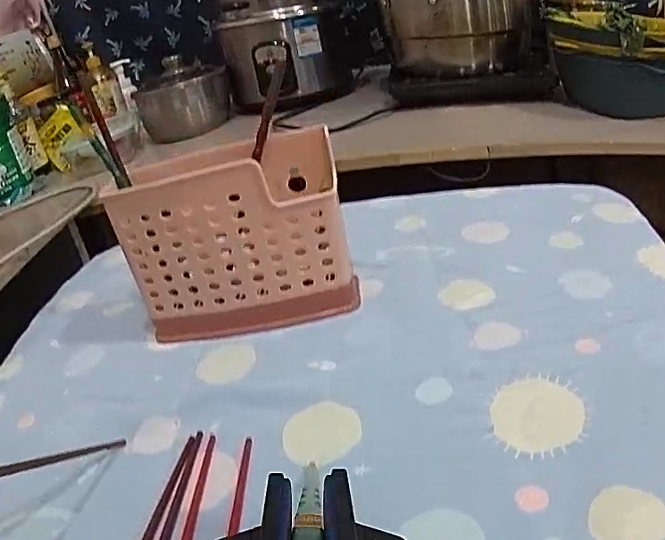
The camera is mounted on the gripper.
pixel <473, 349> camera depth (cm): 38.7
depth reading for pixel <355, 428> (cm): 34.3
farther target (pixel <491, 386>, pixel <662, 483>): pixel <491, 386>
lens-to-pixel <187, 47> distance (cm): 126.3
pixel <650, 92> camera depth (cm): 69.0
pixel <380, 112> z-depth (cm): 88.2
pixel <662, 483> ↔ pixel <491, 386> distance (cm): 13.3
